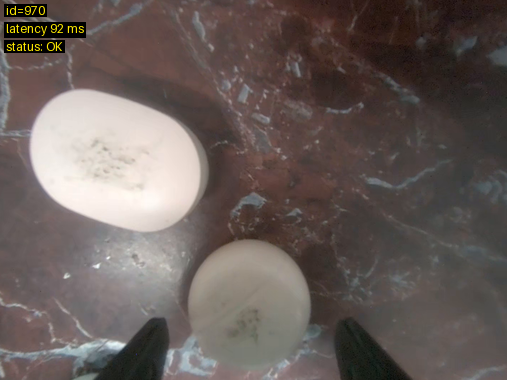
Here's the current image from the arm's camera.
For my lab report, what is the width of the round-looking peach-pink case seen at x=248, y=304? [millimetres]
48 millimetres

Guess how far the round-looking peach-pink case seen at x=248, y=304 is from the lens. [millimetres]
90 millimetres

